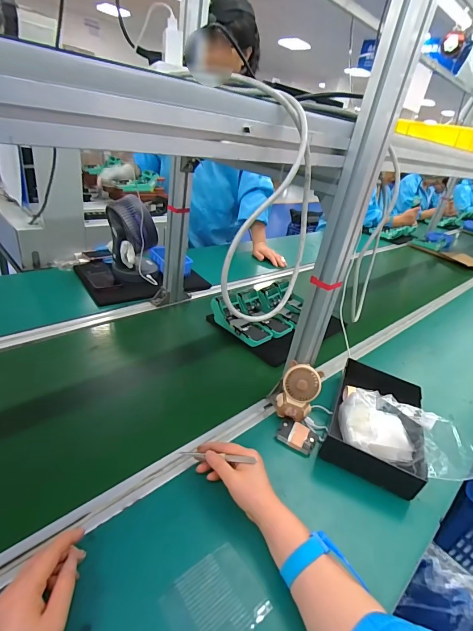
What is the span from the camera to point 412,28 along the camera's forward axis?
40.7cm

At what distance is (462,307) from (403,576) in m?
1.280

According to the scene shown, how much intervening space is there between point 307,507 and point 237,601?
156mm

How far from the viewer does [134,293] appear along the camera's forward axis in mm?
974

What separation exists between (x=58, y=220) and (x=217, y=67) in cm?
76.5

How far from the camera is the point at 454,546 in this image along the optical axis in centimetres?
102.5

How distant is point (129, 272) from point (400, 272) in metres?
1.879

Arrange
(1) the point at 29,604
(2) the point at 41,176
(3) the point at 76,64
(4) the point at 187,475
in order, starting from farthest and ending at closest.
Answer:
(2) the point at 41,176 → (4) the point at 187,475 → (1) the point at 29,604 → (3) the point at 76,64

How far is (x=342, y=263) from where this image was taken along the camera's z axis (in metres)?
0.563

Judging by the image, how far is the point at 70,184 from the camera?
0.987 meters

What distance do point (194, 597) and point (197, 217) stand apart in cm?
124.6

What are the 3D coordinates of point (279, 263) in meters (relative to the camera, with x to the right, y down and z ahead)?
(0.165, -0.199, 1.322)

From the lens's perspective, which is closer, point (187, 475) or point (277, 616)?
point (277, 616)

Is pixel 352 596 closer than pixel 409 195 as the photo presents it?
Yes

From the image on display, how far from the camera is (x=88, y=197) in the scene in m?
1.297

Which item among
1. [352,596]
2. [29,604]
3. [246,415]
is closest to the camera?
[29,604]

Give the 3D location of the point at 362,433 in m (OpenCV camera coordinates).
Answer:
(0.206, 0.194, 0.558)

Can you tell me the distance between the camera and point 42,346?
1.001m

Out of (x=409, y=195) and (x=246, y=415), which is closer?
(x=246, y=415)

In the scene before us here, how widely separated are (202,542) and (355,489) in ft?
0.862

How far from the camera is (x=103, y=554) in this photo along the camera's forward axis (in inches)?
15.97

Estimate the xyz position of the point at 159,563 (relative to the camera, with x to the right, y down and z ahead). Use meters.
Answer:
(-0.093, 0.301, 0.414)

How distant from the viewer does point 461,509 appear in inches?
38.76
